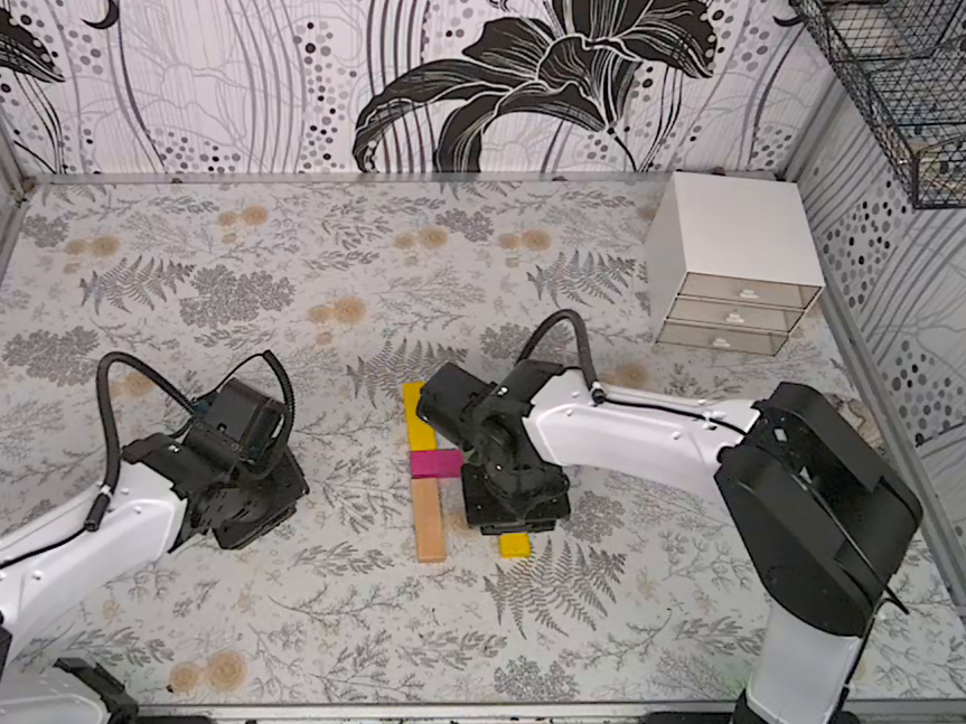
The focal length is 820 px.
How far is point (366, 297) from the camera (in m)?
1.102
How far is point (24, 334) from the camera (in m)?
1.062
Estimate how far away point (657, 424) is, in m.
0.559
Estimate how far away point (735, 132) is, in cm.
122.4
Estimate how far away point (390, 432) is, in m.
0.972
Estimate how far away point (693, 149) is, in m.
1.247
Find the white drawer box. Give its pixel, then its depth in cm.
(737, 275), 92.2 cm
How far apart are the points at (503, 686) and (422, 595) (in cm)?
11.4
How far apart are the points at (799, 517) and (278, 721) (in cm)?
54.3
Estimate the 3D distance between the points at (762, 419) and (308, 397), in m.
0.581
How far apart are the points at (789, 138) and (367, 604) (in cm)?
91.6
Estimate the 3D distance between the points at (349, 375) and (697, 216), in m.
0.470
